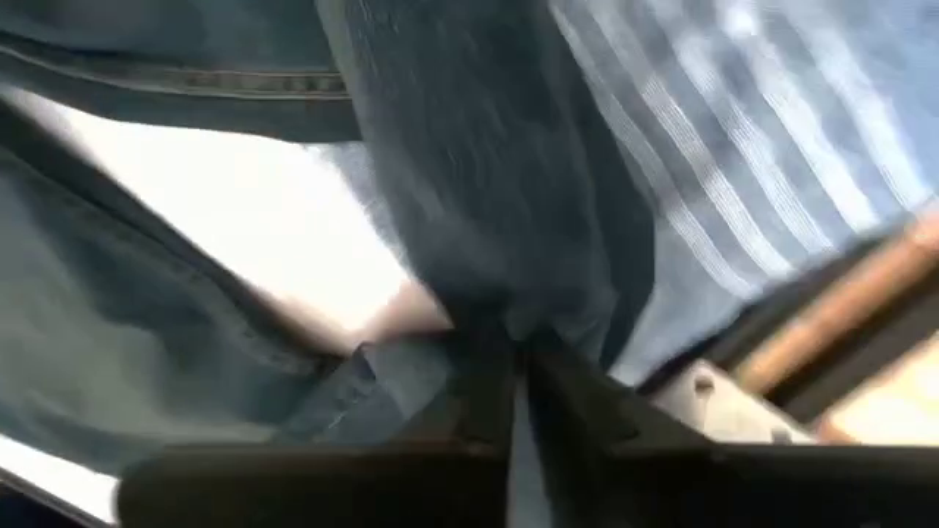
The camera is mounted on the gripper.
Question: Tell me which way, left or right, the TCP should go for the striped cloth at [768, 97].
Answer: Should be right.

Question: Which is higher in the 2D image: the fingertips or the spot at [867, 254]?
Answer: The spot at [867, 254] is higher in the 2D image.

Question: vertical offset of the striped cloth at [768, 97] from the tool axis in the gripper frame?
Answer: Shift 5.3 cm up.

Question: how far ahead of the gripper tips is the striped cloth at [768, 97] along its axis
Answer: Around 8.1 cm forward.

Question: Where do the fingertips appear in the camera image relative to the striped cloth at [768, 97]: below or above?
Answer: The fingertips appear below the striped cloth at [768, 97] in the camera image.

